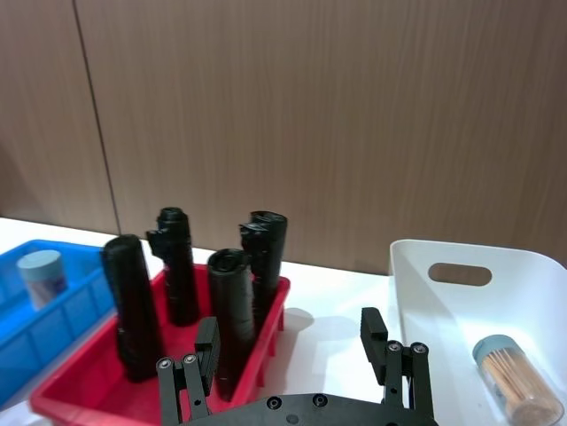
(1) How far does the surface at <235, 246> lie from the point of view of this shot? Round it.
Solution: approximately 66 cm
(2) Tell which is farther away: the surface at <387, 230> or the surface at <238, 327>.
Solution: the surface at <387, 230>
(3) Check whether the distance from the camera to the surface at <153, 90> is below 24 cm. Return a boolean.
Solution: false
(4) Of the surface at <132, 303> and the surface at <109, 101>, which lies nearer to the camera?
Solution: the surface at <132, 303>
